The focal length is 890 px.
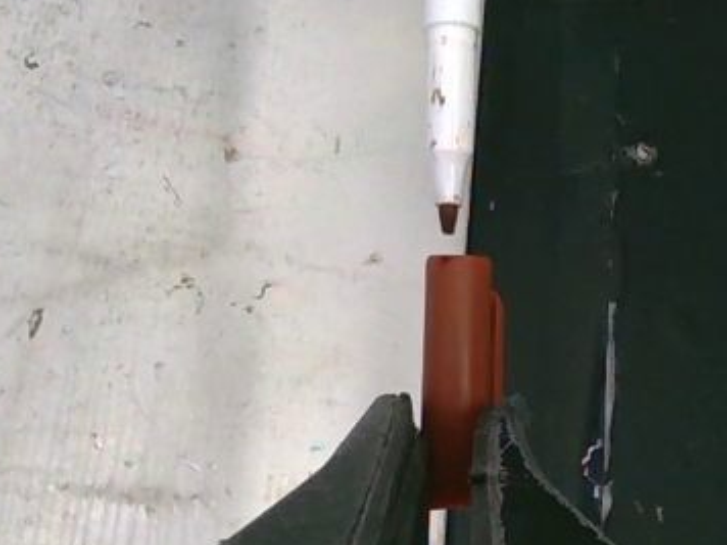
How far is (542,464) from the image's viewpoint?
341 mm

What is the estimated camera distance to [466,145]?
0.480 ft

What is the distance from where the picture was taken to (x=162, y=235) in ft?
1.148

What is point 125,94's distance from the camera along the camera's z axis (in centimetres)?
36.4

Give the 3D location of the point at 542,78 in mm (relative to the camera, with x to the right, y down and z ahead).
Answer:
(80, -86, 389)

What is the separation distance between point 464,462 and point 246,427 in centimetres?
20.4

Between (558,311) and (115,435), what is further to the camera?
(558,311)

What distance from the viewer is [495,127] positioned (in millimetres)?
380

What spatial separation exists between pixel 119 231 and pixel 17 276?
0.127 feet

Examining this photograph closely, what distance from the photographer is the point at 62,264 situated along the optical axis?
342 mm

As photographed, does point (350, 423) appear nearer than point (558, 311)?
Yes

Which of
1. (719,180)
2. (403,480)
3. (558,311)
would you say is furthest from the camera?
(719,180)

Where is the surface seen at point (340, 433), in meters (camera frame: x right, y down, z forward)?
(-0.008, 0.061, 0.336)

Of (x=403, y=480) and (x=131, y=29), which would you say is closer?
(x=403, y=480)

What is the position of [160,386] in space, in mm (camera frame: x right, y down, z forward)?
(-73, 42, 334)

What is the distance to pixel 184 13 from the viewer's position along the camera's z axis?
377mm

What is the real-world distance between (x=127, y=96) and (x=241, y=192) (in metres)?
0.058

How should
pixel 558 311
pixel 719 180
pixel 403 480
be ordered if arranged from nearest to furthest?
pixel 403 480 < pixel 558 311 < pixel 719 180

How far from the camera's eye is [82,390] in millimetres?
330

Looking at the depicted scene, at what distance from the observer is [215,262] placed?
350mm

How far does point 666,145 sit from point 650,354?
3.81 inches

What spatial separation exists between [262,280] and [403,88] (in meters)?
0.103

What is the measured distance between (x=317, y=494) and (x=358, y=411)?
0.240 meters
